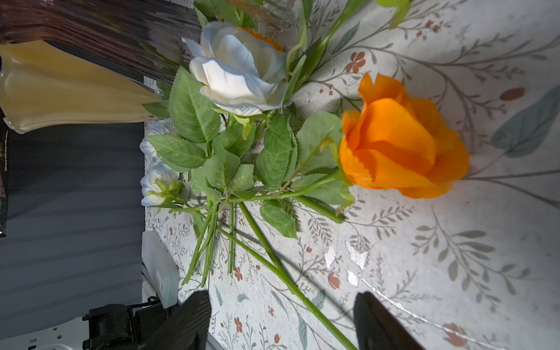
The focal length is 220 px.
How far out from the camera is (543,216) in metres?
0.101

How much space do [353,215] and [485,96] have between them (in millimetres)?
103

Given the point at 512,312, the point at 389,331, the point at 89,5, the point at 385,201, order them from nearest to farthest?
the point at 389,331, the point at 512,312, the point at 385,201, the point at 89,5

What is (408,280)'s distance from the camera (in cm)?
14.3

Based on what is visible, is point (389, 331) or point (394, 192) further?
point (394, 192)

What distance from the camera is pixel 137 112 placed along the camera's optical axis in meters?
0.408

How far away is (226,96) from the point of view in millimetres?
161

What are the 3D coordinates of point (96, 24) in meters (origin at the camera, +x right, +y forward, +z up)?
(-0.186, 0.228, 0.142)

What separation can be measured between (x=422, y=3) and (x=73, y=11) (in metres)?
0.299

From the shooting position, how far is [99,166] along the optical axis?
0.653 m

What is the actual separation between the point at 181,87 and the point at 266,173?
9.7 cm

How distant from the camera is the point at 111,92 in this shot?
0.373 meters

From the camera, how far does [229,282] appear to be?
12.37 inches

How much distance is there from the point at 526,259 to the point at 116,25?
14.66 inches

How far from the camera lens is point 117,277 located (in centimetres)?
68.4

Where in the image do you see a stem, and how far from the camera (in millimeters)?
(305, 301), 198 millimeters

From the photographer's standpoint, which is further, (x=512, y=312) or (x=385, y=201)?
(x=385, y=201)

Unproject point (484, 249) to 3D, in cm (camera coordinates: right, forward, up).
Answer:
(11.0, 11.6, -3.7)
